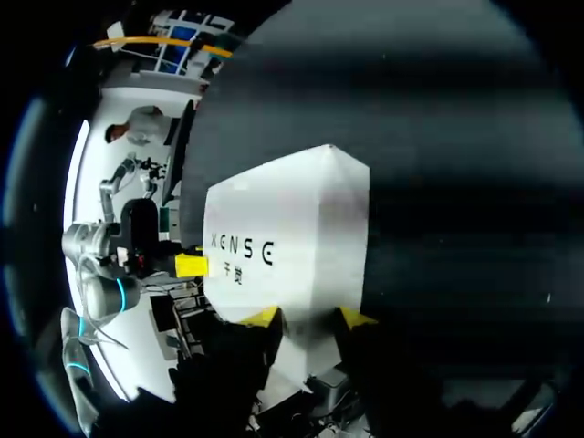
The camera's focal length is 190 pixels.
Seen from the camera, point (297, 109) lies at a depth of 16.8 centimetres.
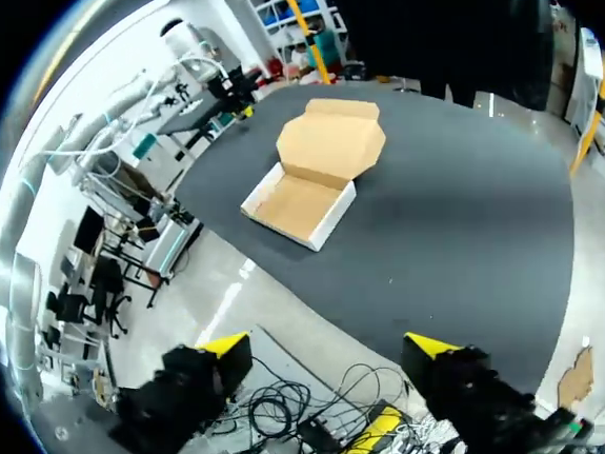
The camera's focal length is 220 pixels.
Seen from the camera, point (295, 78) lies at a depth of 262.3 centimetres.
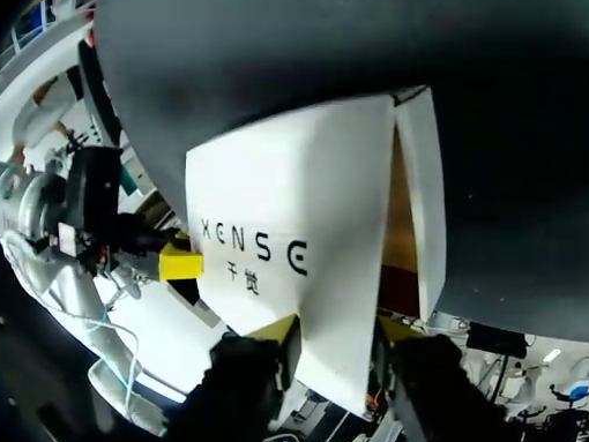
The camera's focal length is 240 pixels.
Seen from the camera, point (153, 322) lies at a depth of 267.2 centimetres.
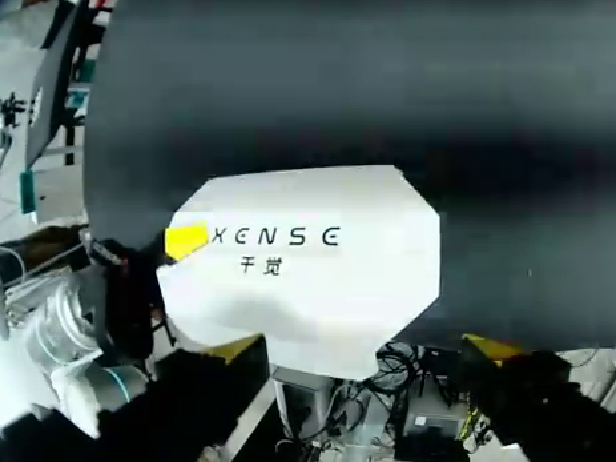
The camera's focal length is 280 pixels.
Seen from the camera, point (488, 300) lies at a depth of 22.9 centimetres.
